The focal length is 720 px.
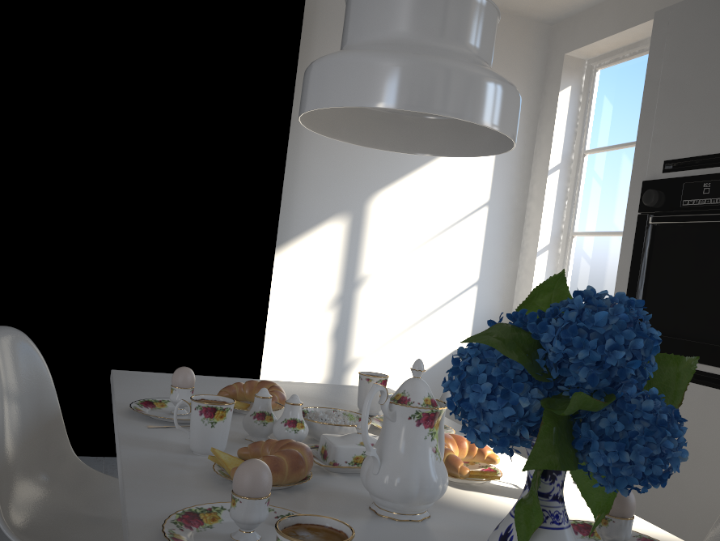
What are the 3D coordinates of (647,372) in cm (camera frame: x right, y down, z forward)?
(28, 10, 70)

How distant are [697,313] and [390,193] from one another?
1988 millimetres

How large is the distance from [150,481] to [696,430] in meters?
1.83

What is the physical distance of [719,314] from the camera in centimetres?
222

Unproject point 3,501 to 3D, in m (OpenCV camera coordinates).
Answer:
(-0.68, 0.44, 1.36)

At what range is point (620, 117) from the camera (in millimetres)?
3864

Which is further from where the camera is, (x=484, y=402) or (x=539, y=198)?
(x=539, y=198)

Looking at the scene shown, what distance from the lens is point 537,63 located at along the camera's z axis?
4246 millimetres

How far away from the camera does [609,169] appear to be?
3.89 metres

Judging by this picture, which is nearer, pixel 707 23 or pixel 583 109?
pixel 707 23

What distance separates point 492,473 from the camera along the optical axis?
122 centimetres

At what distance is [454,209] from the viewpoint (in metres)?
4.10

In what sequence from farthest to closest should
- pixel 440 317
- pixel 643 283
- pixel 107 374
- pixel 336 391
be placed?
pixel 440 317
pixel 107 374
pixel 643 283
pixel 336 391

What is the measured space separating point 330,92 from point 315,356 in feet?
9.35

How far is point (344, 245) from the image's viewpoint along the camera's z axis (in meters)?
3.89

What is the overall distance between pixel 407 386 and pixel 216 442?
1.25 ft

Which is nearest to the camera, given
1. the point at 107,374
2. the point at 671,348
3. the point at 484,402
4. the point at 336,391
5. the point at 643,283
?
the point at 484,402

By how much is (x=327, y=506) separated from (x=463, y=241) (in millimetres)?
3210

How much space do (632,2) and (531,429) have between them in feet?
11.4

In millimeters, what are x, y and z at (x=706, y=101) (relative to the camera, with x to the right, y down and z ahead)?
(1150, -558, 2391)

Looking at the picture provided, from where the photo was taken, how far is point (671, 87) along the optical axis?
8.38ft

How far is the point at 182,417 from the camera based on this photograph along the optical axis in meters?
1.47

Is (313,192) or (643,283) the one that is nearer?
(643,283)
